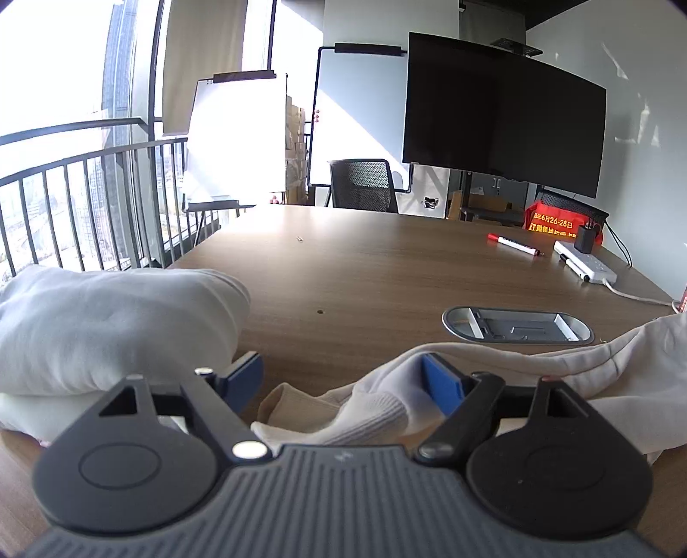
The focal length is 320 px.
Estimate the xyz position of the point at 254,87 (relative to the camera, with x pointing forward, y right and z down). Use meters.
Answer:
(1.671, -0.554, -1.193)

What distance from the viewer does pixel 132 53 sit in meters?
1.24

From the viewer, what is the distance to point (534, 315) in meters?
0.44

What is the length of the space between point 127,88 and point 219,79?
0.61 meters

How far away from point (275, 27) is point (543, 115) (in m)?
3.48

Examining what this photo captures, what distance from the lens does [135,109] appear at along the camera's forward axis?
144.9cm

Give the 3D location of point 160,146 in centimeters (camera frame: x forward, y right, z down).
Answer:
(151.9, -106.7, -77.2)

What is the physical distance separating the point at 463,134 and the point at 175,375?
1.80 m

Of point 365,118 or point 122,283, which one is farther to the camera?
point 365,118

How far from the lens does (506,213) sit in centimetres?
187.0

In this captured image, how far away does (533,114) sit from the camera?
1.44 meters

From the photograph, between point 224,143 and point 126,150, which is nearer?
point 126,150

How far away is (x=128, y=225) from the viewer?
1327mm

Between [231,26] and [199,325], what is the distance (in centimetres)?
301.4

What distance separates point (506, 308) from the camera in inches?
18.11

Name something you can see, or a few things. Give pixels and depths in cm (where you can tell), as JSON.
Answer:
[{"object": "ribbed cuff", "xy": [369, 417]}, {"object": "table", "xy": [365, 279], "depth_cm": 53.1}]

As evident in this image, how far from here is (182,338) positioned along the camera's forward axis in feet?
0.62

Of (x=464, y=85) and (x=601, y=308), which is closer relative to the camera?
(x=601, y=308)
